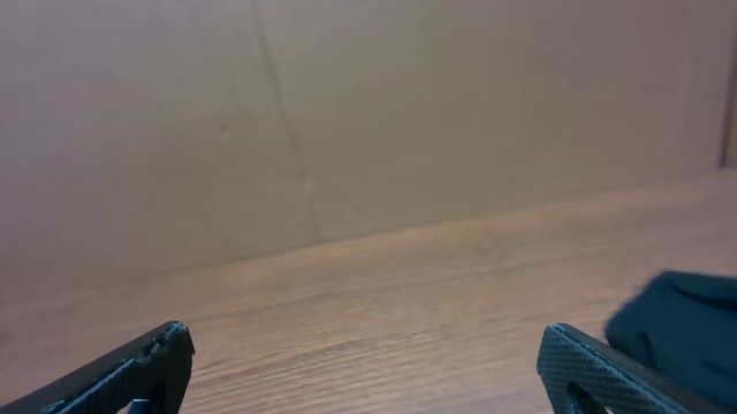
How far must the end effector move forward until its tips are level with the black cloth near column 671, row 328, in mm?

Around 183mm.

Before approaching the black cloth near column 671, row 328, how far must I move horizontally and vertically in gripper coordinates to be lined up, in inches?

10.6in right, 6.4in down.

